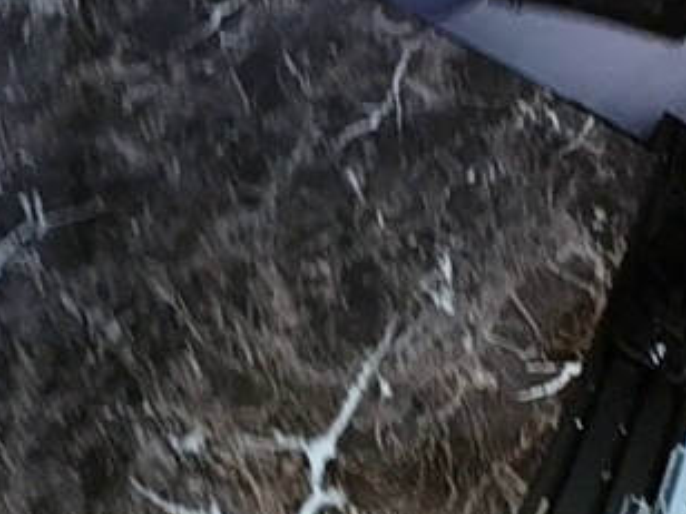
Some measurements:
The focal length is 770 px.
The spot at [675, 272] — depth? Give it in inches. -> 20.1 inches
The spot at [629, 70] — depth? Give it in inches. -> 27.2 inches
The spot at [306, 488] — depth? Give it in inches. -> 15.0 inches
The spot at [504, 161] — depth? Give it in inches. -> 22.9 inches
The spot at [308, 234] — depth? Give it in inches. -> 19.2 inches
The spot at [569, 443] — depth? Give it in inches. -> 17.2 inches
